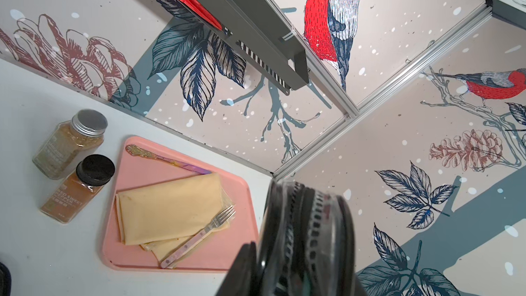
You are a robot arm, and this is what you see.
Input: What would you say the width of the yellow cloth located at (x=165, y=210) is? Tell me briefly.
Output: Maybe 4.5 in.
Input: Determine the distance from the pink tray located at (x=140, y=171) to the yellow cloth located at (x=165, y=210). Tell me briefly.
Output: Around 3.8 in, point to point.
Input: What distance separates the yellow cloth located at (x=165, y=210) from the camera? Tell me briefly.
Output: Estimated at 19.1 in.
